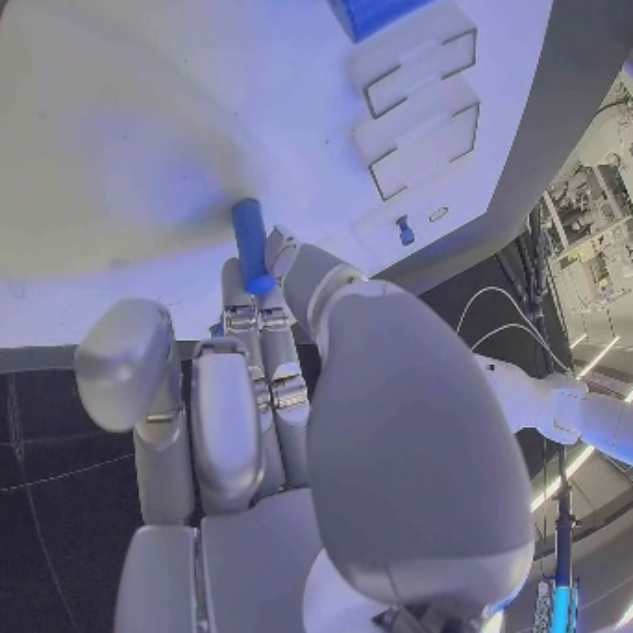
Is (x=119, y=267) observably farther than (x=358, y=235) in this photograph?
No

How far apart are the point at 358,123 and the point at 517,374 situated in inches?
18.43

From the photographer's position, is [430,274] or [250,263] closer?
[250,263]

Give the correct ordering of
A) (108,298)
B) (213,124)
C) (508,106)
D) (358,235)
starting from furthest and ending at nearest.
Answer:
1. (358,235)
2. (108,298)
3. (508,106)
4. (213,124)

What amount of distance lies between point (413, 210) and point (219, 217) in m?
0.167

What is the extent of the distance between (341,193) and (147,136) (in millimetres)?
122

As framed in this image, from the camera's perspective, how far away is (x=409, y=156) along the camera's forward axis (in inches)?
4.84

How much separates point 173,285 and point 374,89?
174 millimetres

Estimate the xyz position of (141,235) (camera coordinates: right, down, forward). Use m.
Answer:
(-0.100, -0.038, 0.121)

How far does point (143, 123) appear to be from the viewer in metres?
0.074

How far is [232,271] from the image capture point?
0.438 ft

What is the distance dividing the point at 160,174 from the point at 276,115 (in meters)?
0.058

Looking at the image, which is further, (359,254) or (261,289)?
(359,254)

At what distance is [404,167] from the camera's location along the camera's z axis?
130mm

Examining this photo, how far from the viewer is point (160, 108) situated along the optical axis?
0.073 meters

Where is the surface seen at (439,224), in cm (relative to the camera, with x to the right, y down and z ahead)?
(14.6, -9.0, 26.9)

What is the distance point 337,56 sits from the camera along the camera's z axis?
0.268ft

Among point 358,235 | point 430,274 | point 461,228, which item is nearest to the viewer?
point 358,235

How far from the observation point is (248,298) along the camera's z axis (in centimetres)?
12.9

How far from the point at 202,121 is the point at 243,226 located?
4.7 centimetres

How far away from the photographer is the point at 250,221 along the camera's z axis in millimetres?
124

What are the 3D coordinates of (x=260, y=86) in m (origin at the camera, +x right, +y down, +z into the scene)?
(-0.023, -0.074, 0.084)

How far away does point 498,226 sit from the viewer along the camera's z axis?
1.254 feet
